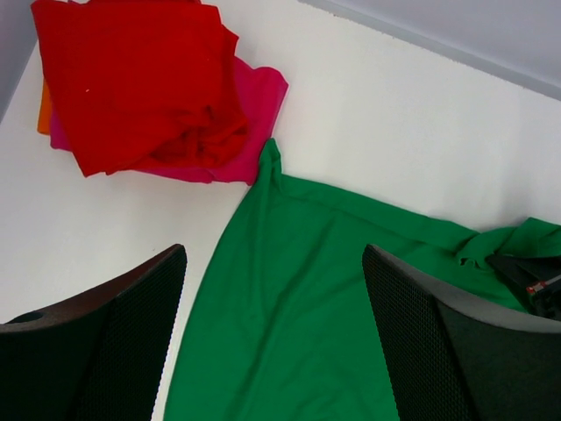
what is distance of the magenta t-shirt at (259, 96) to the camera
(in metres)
0.438 metres.
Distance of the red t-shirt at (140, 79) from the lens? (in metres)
0.358 metres.
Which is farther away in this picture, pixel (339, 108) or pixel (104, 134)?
Pixel (339, 108).
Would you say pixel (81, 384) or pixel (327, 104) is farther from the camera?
Pixel (327, 104).
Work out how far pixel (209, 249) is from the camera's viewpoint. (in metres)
0.451 metres.
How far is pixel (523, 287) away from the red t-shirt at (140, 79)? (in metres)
0.490 metres.
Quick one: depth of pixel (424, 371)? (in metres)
0.093 metres.
